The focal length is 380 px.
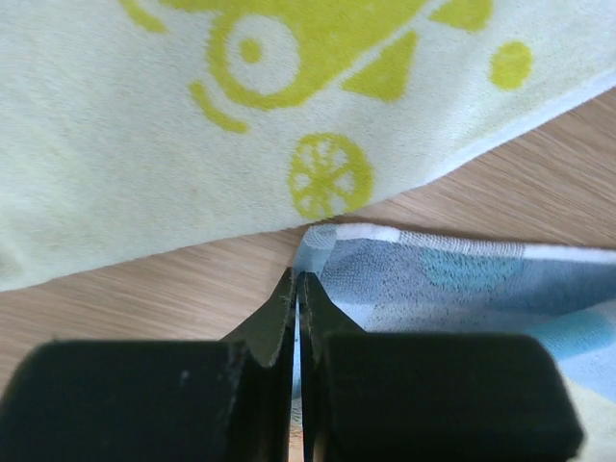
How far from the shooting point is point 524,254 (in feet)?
0.545

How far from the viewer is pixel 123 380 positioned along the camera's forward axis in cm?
3.2

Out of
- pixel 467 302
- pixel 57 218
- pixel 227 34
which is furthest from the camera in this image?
pixel 467 302

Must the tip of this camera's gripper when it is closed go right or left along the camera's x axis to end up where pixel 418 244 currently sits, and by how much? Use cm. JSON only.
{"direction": "right", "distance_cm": 5.0}

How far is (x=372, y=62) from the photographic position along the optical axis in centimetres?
12.5

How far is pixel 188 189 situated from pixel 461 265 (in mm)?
120

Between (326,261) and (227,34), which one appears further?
(326,261)

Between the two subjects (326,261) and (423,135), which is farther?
(326,261)

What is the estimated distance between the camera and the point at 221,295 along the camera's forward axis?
0.561 ft

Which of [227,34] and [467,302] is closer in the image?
[227,34]

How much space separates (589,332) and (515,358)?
7.36 inches

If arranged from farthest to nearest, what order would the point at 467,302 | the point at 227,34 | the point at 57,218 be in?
1. the point at 467,302
2. the point at 57,218
3. the point at 227,34

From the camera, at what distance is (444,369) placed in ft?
0.107

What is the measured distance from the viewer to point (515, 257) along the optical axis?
166 mm

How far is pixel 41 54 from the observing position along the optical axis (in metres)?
0.120

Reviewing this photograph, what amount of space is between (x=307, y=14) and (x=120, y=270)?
0.125m

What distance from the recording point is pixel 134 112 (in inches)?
5.11

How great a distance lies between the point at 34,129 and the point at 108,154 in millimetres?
25

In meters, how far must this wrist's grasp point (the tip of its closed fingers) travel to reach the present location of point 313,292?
0.032

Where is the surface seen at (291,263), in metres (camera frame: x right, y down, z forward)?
(-0.008, 0.013, 0.164)

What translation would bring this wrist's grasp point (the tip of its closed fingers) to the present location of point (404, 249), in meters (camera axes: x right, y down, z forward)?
(0.044, -0.011, 0.011)

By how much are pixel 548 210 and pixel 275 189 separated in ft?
0.376

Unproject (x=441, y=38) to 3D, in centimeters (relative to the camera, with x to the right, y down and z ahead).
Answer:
(4.3, -6.4, 12.3)

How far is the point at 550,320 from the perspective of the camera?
18.5cm

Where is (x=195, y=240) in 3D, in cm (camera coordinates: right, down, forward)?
(-4.6, 0.3, 15.4)

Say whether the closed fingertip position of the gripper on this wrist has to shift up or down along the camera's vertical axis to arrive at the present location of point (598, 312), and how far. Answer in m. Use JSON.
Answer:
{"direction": "down", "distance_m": 0.020}

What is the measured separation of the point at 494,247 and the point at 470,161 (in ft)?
0.140
